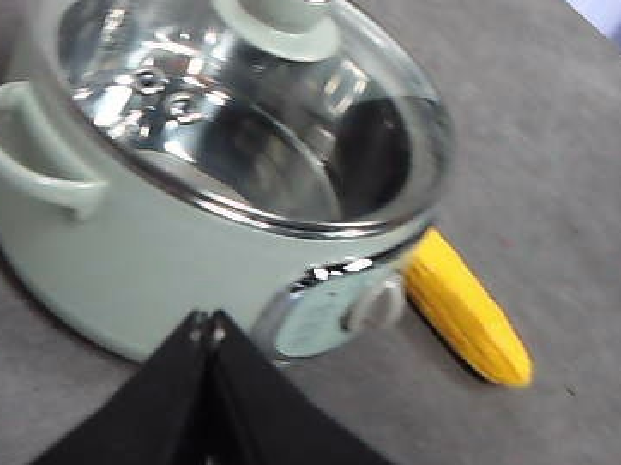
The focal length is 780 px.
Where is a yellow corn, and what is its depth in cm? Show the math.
Location: (446, 294)
Edges: (443, 335), (492, 297)
Size in the image = sqrt((492 - 443)**2 + (335 - 297)**2) = 62 px
Real size ~ 3.9 cm
Depth = focal length * real size / size in the image = 780 * 3.9 / 62 = 49.1 cm
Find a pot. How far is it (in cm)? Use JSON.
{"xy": [206, 136], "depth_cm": 53.3}
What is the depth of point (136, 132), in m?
0.513
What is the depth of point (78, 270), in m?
0.367
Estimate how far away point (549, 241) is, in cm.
64.0
